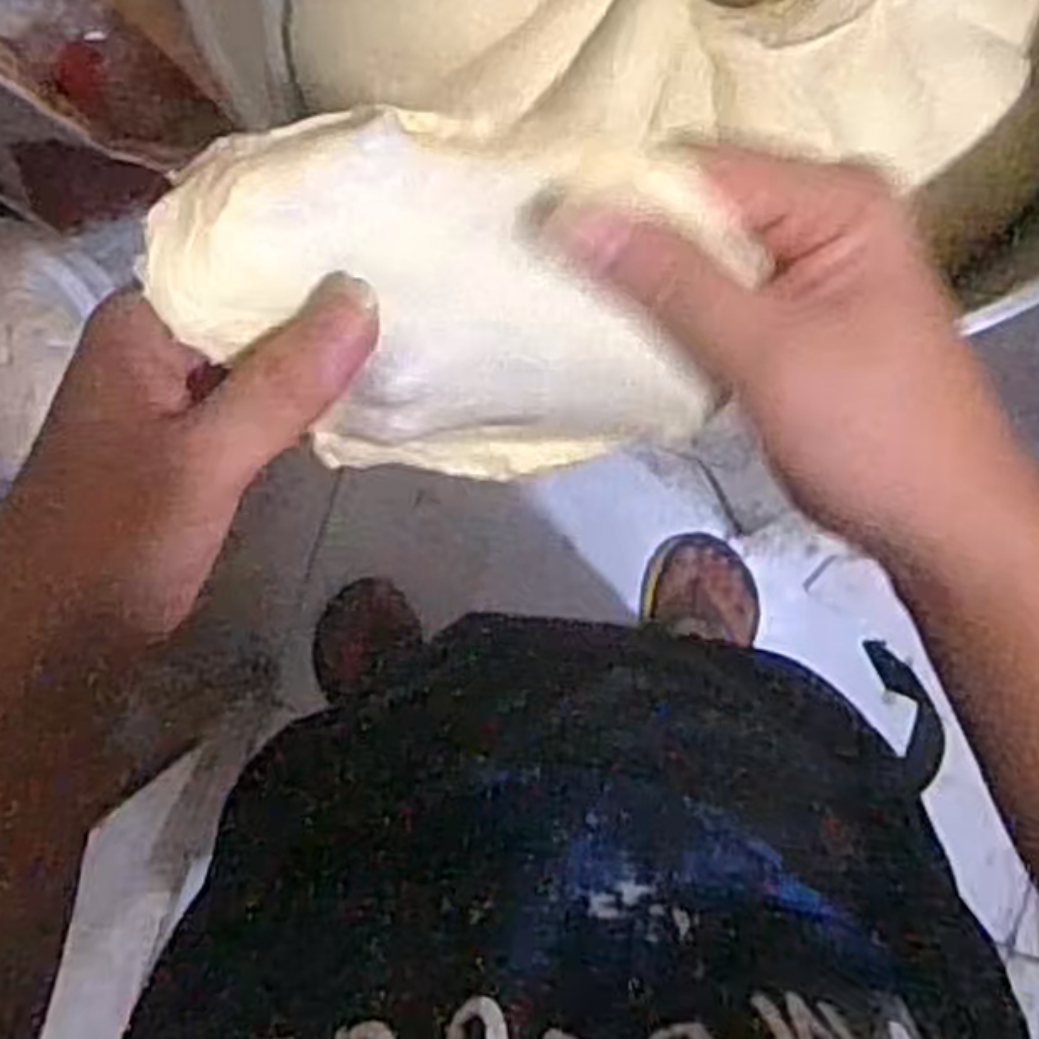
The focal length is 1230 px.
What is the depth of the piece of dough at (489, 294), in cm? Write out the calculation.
Edge pixels: (167, 192), (761, 279)
True span ≈ 15.1 cm
Span in pixels = sqrt((761 - 167)^2 + (279 - 192)^2) = 600 px
Distance from the camera = focal length * true span / span in pixels = 1230 * 15.1 / 600 = 31.0 cm
